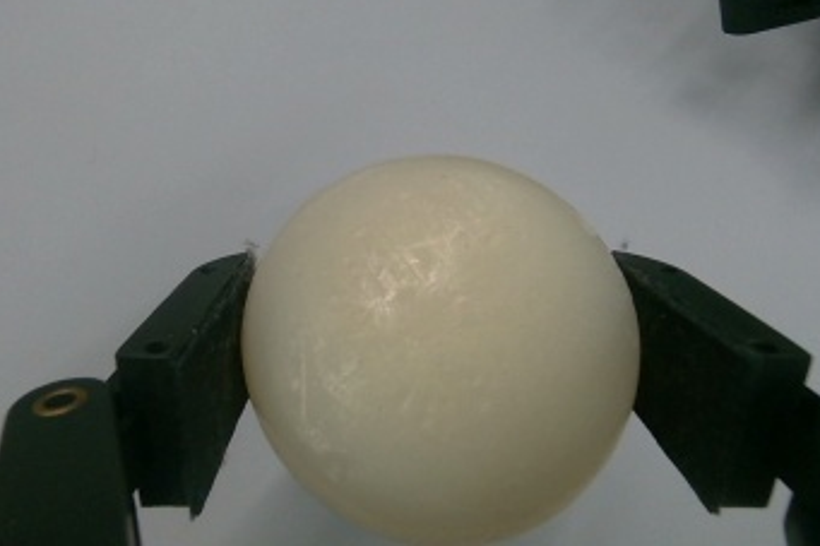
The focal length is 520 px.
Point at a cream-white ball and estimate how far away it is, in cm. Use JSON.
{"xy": [441, 321], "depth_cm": 7.3}
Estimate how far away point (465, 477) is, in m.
0.07
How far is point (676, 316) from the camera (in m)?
0.08
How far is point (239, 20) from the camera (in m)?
0.27
